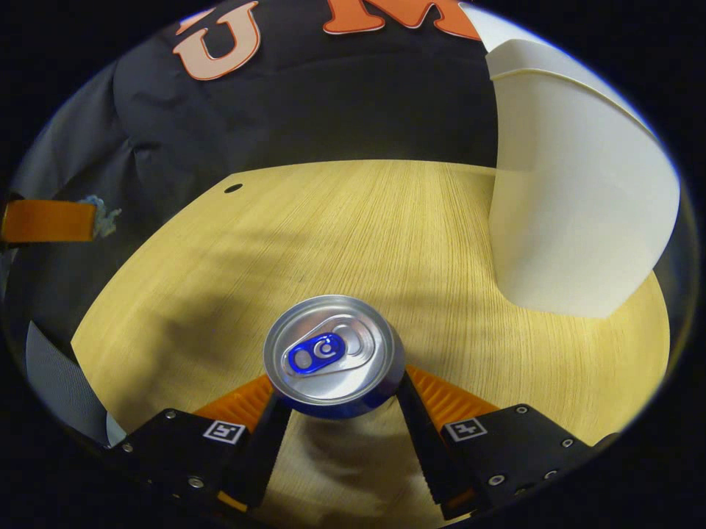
> The spot at pixel <354, 195>: less than 50 cm from camera? Answer yes or no.
Yes.
> What's the distance from my viewpoint to the spot at pixel <512, 191>? (in centimeters)
The depth is 18.2 cm.
> Please tell me the depth of the spot at pixel <496, 225> as seen from the camera. (in centimeters)
Somewhere near 24.2 cm.
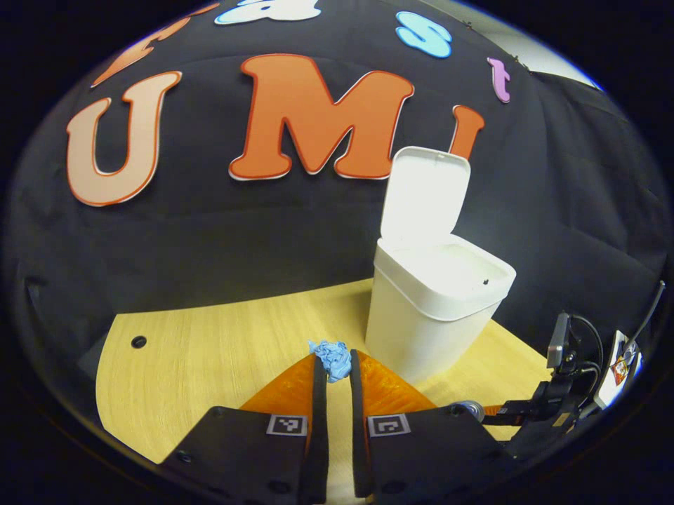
> The spot at pixel <186, 263>: less than 20 cm from camera? Answer yes or no.
No.
> What's the distance from my viewpoint to the spot at pixel <437, 387>? (in centimeters)
The depth is 35.4 cm.
> Please tell me the depth of the spot at pixel <327, 160> as seen from the camera. (in centimeters)
Somewhere near 41.0 cm.
